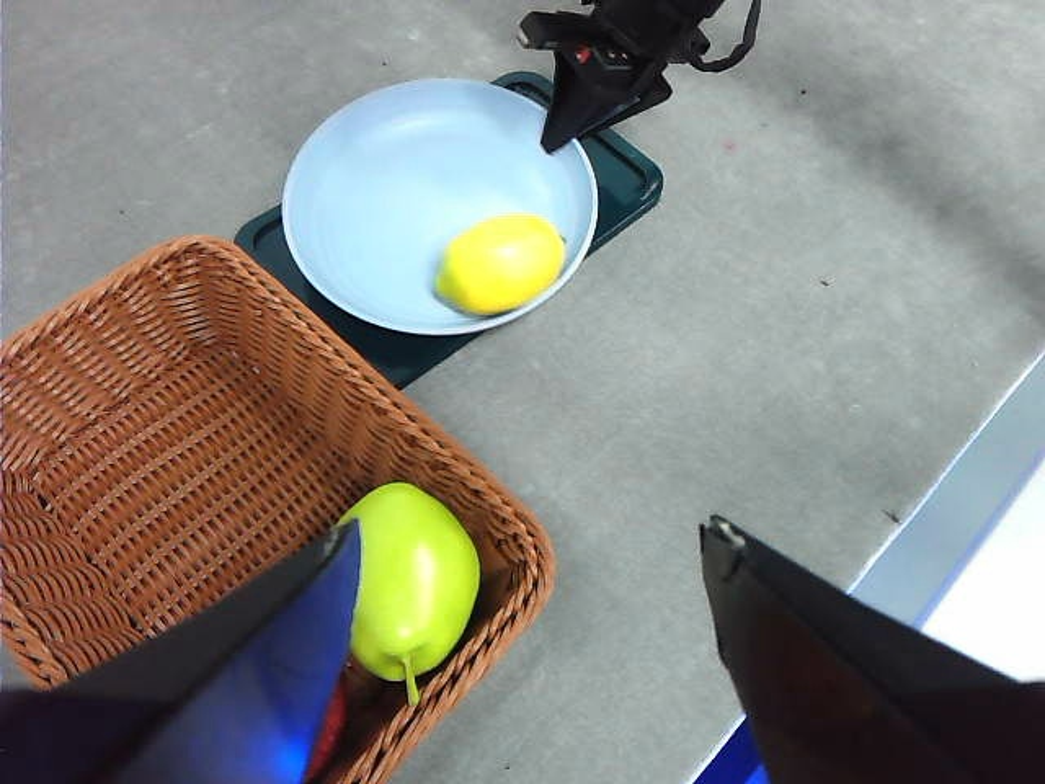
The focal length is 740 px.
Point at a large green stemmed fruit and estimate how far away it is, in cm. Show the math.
Pixel: (410, 572)
Opposite edges: (405, 484), (422, 675)
Size in the image = √((422 − 405)² + (675 − 484)²) = 192 px
Actual size ≈ 8.2 cm
Distance from the camera = focal length × actual size ÷ size in the image = 740 × 8.2 ÷ 192 = 31.6 cm
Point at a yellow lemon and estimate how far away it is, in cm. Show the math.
Pixel: (502, 263)
Opposite edges: (434, 288), (562, 240)
Size in the image = √((562 − 434)² + (288 − 240)²) = 137 px
Actual size ≈ 8.3 cm
Distance from the camera = focal length × actual size ÷ size in the image = 740 × 8.3 ÷ 137 = 44.8 cm
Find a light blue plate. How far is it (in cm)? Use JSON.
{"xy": [394, 164], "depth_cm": 53.1}
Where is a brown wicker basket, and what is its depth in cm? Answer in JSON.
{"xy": [149, 443], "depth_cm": 41.7}
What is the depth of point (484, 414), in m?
0.443
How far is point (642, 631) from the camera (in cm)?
38.6
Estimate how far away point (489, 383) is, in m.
0.453
